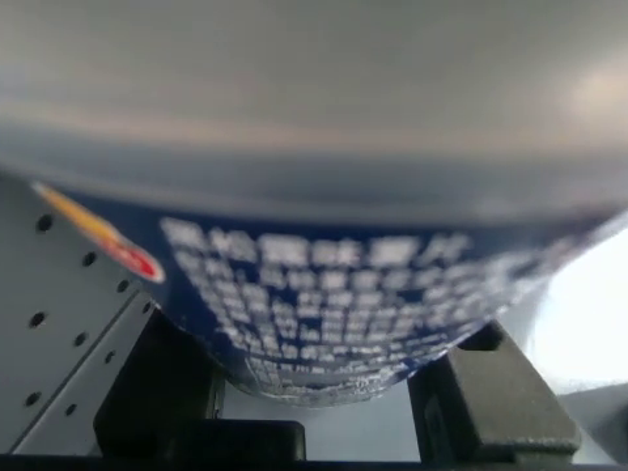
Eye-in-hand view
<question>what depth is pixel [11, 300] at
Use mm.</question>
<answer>Depth: 117 mm.</answer>
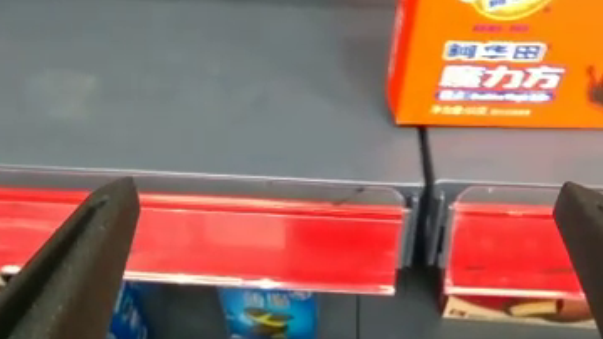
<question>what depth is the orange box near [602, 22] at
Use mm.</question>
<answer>Depth: 213 mm.</answer>
